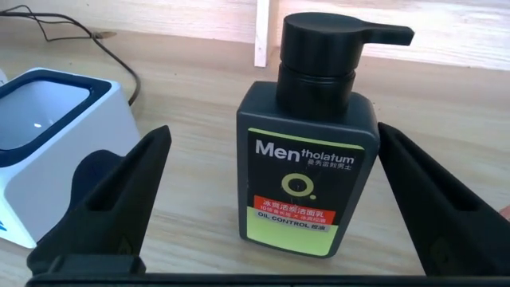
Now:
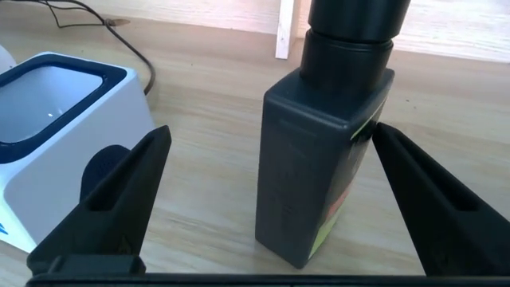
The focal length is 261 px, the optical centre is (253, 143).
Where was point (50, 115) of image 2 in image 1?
[38, 125]
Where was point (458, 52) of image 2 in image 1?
[423, 57]
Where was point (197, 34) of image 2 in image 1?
[181, 45]
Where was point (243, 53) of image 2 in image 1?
[224, 63]
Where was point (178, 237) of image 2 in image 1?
[161, 231]
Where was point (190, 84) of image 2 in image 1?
[173, 92]
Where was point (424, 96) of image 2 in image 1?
[389, 99]
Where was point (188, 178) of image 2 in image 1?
[171, 179]
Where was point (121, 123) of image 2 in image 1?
[107, 131]
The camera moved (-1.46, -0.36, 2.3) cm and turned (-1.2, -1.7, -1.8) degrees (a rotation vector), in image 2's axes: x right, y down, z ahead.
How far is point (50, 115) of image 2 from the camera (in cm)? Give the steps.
In image 1: (38, 125)
Lens distortion: small
Without the rotation = (38, 125) rotated by (1.2, 1.7, 1.8) degrees = (51, 114)
Shift in x = 51 - 50 = 1 px, too small to triangulate
Depth by eye: about 20.6 cm
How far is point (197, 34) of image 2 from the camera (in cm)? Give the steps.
In image 1: (181, 45)
Lens distortion: small
Without the rotation = (181, 45) rotated by (1.2, 1.7, 1.8) degrees = (192, 37)
Shift in x = 192 - 197 = -5 px, too small to triangulate
Depth by eye: about 43.1 cm
